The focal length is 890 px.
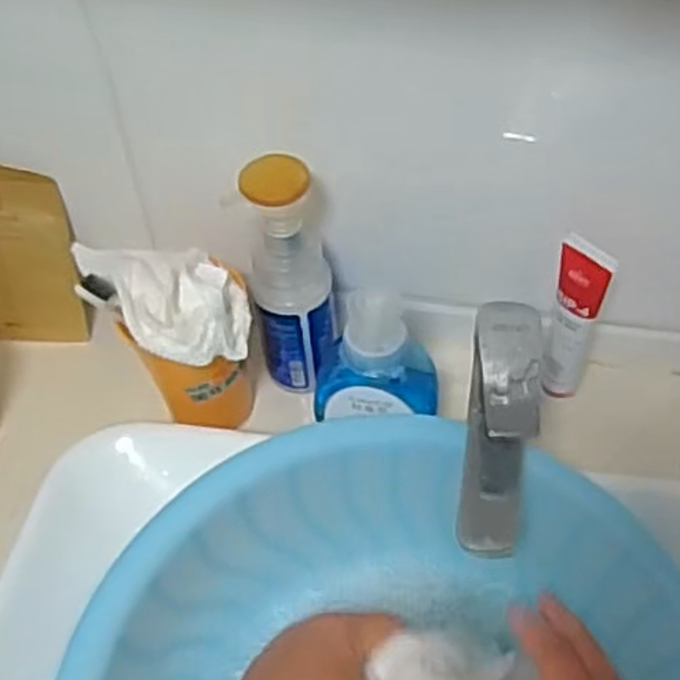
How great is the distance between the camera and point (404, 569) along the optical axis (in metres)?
0.616

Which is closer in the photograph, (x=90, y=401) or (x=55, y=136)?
(x=55, y=136)

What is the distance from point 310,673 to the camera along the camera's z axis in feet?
1.318

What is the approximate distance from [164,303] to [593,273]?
0.278 m

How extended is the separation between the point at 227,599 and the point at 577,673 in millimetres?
222

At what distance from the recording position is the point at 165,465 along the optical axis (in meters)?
0.617

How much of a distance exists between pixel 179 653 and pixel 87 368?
288 millimetres

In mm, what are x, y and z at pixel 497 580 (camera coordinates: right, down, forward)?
(110, 166, 595)

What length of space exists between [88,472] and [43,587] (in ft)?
0.241

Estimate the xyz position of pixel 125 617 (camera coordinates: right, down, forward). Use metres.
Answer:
(-0.103, 0.139, 0.459)

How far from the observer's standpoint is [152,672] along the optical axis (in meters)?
0.511

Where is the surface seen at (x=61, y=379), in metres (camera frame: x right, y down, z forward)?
(-0.213, 0.033, 0.740)

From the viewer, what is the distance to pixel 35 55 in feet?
2.003

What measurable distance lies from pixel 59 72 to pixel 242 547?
0.326 metres

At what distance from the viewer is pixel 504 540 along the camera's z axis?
50.1cm

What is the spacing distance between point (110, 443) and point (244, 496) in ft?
0.420

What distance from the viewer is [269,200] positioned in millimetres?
566

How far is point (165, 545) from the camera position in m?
0.479

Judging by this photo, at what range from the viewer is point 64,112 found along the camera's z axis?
63.9 cm
